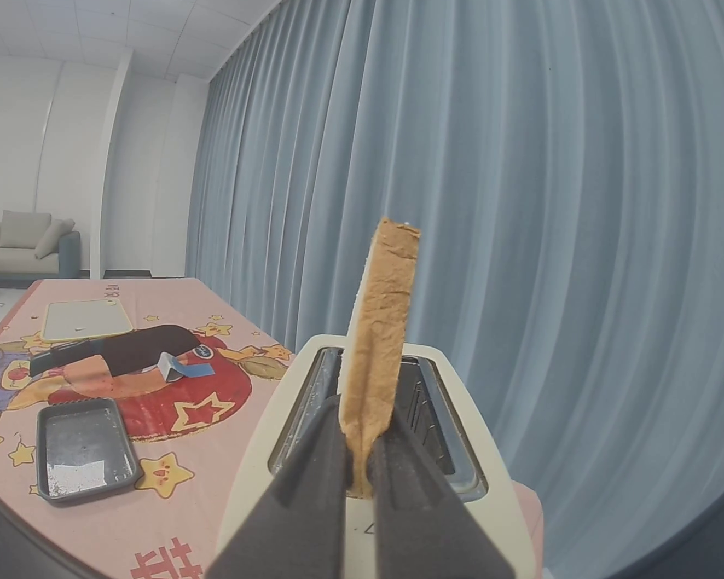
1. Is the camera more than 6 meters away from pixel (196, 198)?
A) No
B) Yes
A)
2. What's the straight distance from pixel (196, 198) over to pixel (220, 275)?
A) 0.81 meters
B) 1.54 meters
B)
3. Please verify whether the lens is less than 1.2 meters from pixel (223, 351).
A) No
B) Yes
B)
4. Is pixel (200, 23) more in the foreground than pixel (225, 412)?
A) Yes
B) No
B)
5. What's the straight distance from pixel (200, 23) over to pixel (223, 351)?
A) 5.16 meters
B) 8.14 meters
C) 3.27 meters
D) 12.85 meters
C)
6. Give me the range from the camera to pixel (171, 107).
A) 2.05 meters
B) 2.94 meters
B)
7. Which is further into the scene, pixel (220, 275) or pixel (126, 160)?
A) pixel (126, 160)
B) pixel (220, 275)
A)
